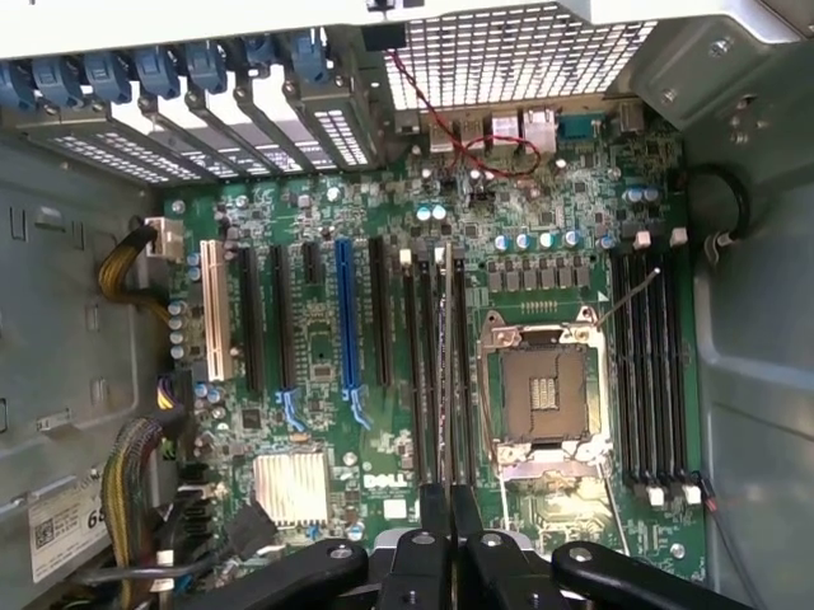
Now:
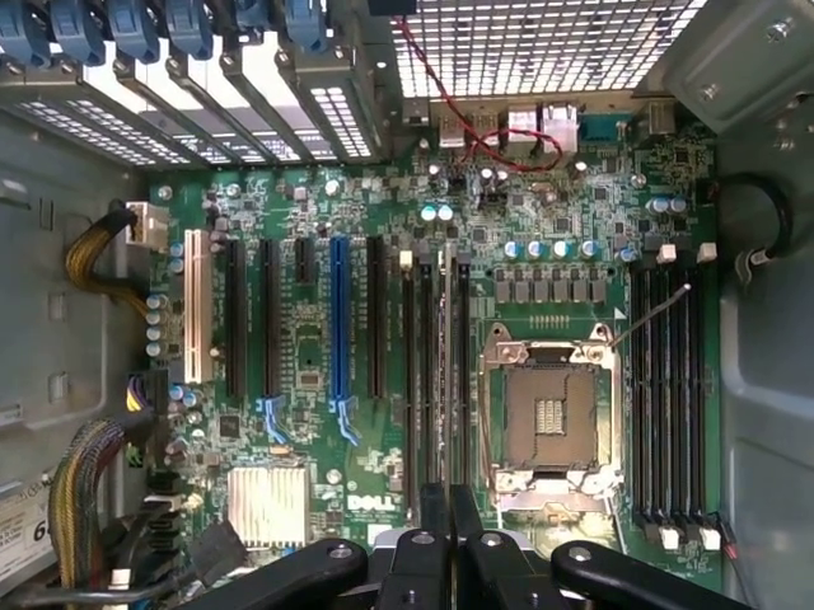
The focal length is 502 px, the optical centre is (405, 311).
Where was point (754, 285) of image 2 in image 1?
[722, 264]
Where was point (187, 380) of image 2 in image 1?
[211, 378]
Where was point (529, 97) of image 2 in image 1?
[510, 104]
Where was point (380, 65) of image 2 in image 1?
[374, 85]
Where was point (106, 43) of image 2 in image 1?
[131, 83]
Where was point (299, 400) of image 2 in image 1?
[314, 391]
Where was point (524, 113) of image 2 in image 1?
[506, 118]
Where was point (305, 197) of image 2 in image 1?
[309, 204]
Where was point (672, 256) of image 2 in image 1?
[647, 241]
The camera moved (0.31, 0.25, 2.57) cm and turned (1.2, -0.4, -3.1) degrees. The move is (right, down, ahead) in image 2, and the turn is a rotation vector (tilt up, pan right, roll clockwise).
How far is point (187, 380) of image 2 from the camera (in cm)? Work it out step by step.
Match in image 1: (211, 378)
Lens distortion: small
Corrected for the turn = (211, 378) rotated by (-1.2, 0.4, 3.1) degrees = (211, 378)
Disparity in x = 211 - 187 = 24 px
Pixels from centre = 211 - 405 = -194 px
Depth = (focal length * move right - pixels from centre * move ahead) / disparity = (502 * 0.31 - (-194) * 2.57) / 24 = (155.62 - (-498.58)) / 24 = 654.2 / 24 = 27.3 cm
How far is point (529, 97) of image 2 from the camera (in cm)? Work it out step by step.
Match in image 1: (510, 104)
Lens distortion: small
Corrected for the turn = (510, 104) rotated by (-1.2, 0.4, 3.1) degrees = (523, 122)
Disparity in y = 122 - 97 = 25 px
Pixels from centre = 122 - 311 = -189 px
Depth = (focal length * move down - pixels from centre * move ahead) / disparity = (502 * 0.25 - (-189) * 2.57) / 25 = (125.5 - (-485.73)) / 25 = 611.23 / 25 = 24.4 cm
